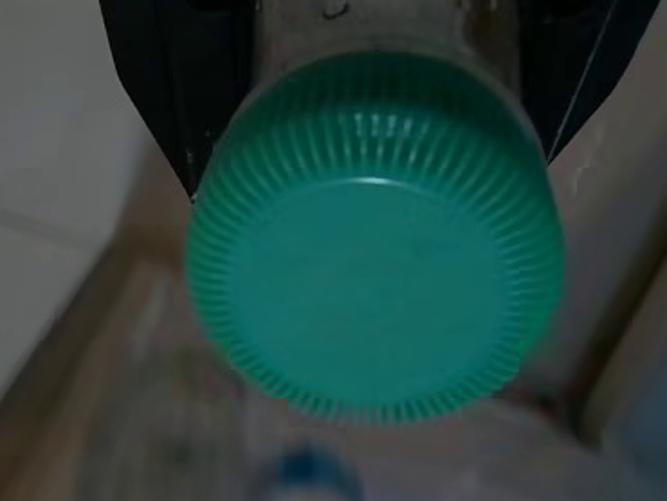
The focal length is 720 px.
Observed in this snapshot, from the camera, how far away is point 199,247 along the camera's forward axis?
0.067m

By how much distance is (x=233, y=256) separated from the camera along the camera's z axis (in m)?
0.066

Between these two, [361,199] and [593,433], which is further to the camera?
[593,433]

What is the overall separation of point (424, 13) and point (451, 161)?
2.1 centimetres

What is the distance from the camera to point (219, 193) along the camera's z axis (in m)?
0.064

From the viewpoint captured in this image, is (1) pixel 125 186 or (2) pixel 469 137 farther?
(1) pixel 125 186

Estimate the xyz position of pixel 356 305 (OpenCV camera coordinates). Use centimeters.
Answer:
(0.2, 0.5, 6.8)

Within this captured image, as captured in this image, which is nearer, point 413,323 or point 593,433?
point 413,323

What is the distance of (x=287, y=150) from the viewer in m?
0.061

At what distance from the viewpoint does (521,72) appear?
78 millimetres

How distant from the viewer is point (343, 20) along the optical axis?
0.074m

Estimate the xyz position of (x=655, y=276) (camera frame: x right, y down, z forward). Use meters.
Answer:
(0.201, 0.017, 0.459)

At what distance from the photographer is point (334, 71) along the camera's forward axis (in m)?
0.064

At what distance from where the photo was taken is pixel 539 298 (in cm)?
6.8

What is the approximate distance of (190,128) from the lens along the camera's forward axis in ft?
0.258

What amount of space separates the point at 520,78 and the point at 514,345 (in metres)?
0.029

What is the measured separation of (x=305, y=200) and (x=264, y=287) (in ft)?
0.035

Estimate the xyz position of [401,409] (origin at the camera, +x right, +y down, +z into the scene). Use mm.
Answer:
(7, 17, 75)
